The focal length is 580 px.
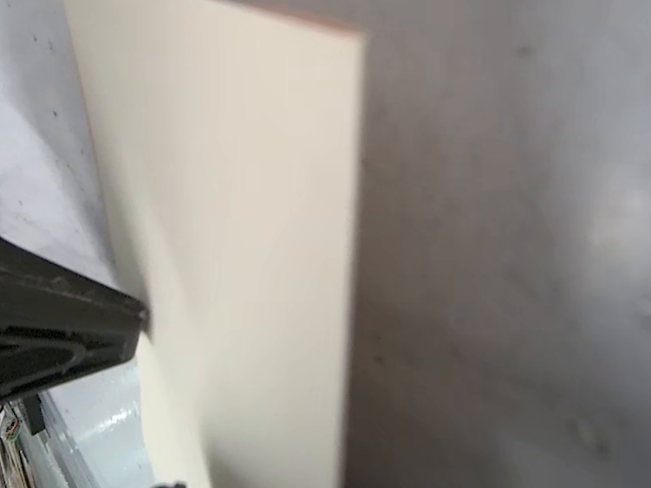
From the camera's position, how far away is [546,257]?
0.054m

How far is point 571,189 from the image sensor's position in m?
0.050

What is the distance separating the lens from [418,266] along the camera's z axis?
66 mm

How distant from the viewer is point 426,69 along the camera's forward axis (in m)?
0.055

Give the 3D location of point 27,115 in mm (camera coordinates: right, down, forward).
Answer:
(-96, -38, 172)

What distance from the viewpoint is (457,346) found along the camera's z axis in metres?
0.067

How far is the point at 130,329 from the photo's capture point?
5.35 inches

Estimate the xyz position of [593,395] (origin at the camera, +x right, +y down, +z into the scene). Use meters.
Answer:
(0.023, 0.012, 0.057)

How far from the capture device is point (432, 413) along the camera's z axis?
7.4 cm

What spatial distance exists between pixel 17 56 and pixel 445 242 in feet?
0.494

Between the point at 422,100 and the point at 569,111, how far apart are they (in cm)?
1.3

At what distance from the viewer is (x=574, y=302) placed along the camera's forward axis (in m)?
0.054

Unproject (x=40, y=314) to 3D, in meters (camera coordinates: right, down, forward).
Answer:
(-0.063, 0.014, 0.121)

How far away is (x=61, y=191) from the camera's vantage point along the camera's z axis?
0.168 m

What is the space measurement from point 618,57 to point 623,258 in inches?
0.58
